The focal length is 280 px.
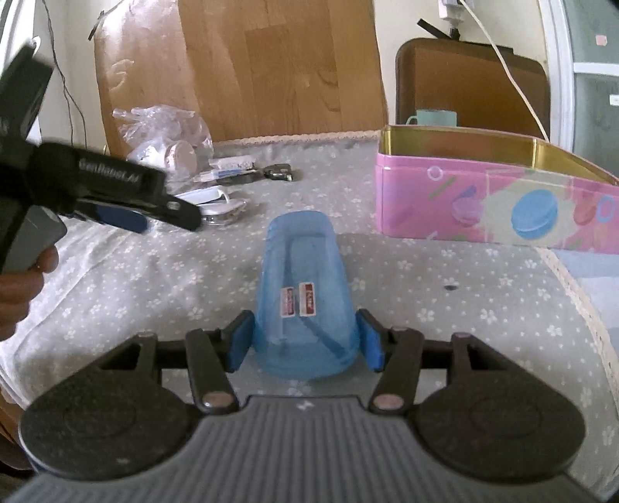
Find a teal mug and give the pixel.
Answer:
(435, 115)

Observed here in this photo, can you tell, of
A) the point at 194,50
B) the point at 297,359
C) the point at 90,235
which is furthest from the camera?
the point at 194,50

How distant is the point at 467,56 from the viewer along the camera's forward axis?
406 mm

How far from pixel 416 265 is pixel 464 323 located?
0.068m

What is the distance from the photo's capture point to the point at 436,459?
0.122 feet

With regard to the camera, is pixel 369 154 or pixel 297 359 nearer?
pixel 297 359

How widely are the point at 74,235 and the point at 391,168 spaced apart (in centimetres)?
48.1

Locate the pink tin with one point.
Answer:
(483, 208)

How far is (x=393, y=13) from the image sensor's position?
411 millimetres

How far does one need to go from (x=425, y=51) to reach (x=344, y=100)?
201 millimetres

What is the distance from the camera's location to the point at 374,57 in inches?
18.55

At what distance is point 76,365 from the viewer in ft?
0.505

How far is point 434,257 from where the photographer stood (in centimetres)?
22.1

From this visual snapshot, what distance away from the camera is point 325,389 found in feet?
0.410

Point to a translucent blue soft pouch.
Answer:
(301,271)

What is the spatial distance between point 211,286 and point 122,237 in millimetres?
205

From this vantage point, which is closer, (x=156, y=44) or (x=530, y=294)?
(x=530, y=294)

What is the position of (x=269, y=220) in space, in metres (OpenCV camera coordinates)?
(-0.039, -0.032, 0.316)

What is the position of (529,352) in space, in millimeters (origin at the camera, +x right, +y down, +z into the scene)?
(137, 63, 129)

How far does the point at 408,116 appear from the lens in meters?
0.511
